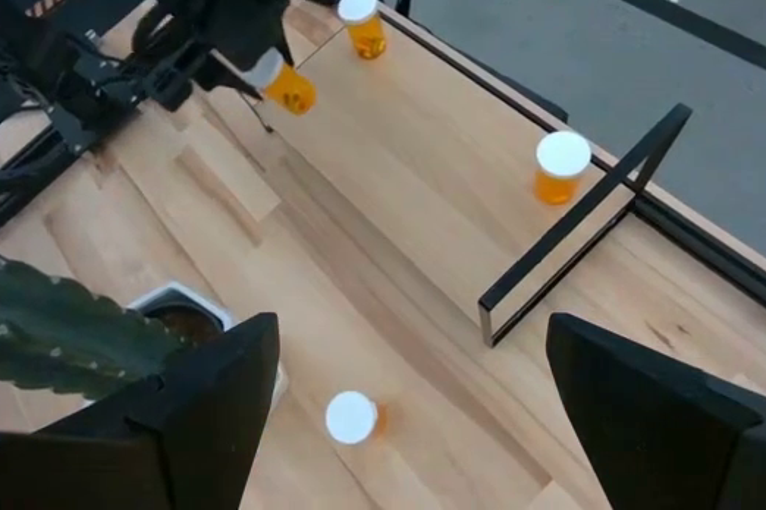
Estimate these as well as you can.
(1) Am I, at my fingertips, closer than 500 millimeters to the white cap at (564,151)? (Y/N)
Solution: Y.
